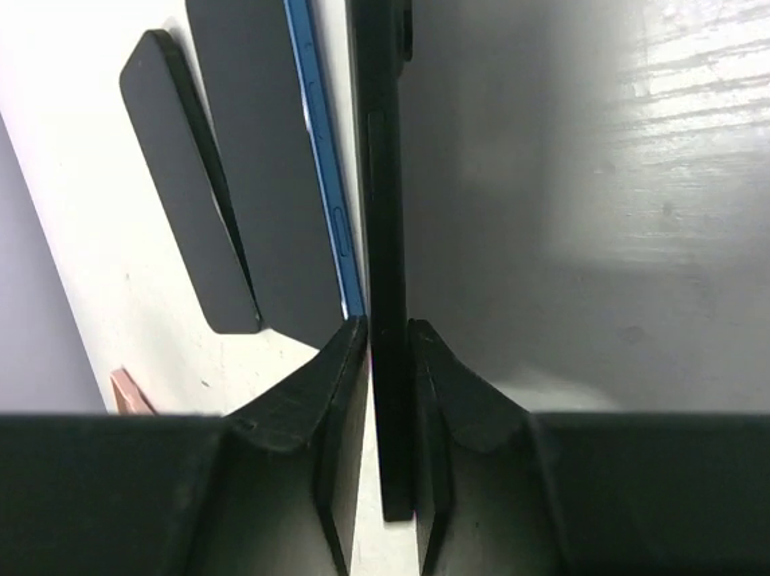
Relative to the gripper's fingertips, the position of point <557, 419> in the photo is lower.
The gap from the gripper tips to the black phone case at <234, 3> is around 0.12 m.
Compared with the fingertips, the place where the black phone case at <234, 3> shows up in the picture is higher.
